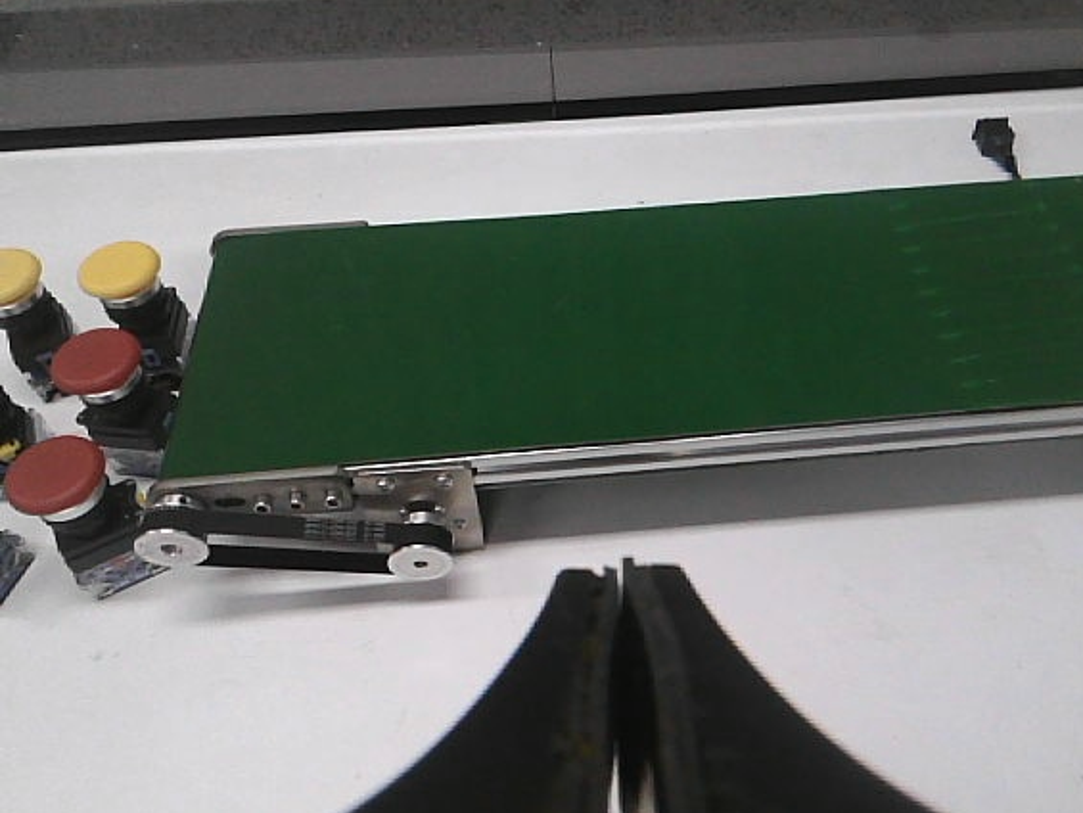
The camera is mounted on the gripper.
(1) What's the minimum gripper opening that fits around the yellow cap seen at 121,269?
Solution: around 3.7 cm
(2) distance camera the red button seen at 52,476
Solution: around 38.1 cm
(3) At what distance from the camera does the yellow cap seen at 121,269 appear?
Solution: around 45.7 cm
